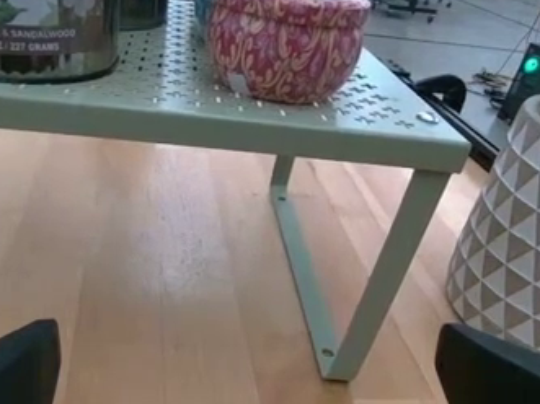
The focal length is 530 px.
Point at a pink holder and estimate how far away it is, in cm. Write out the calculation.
Location: (284, 38)
Edge pixels: (209, 29), (359, 50)
Span in pixels = √((359 − 209)² + (50 − 29)²) = 151 px
Actual span ≈ 5.7 cm
Depth = focal length × actual span ÷ span in pixels = 530 × 5.7 ÷ 151 = 20.0 cm
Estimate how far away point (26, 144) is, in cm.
45.1
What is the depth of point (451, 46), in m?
3.644
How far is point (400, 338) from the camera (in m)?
0.308
